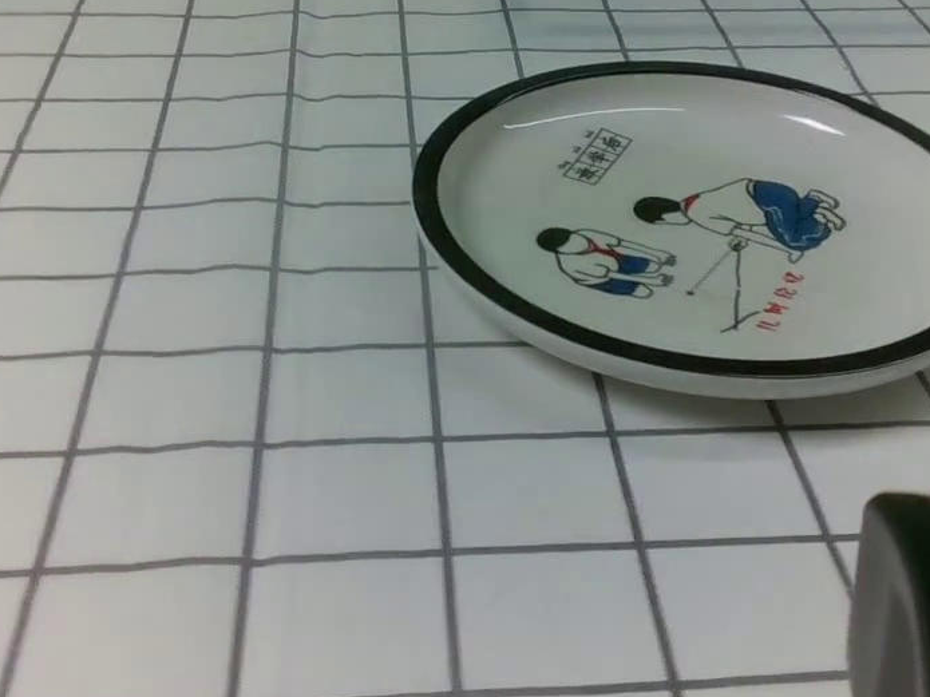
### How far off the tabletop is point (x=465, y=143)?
1.8cm

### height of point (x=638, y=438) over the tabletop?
0.0cm

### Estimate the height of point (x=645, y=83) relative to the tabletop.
1.8cm

